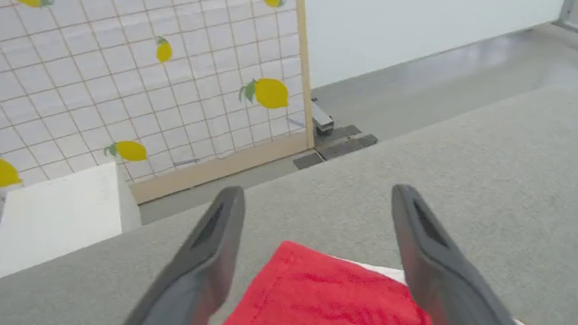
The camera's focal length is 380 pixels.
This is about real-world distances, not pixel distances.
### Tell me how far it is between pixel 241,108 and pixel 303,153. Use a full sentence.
Pixel 241,108 and pixel 303,153 are 23.1 centimeters apart.

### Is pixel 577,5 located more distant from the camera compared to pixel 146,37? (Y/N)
Y

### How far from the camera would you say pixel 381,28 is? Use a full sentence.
The picture puts pixel 381,28 at a depth of 111.3 centimeters.

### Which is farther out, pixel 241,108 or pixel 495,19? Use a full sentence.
Between pixel 241,108 and pixel 495,19, the object deeper in the scene is pixel 495,19.

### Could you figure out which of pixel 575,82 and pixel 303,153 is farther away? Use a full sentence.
Comparing pixel 303,153 and pixel 575,82, the more distant object is pixel 575,82.

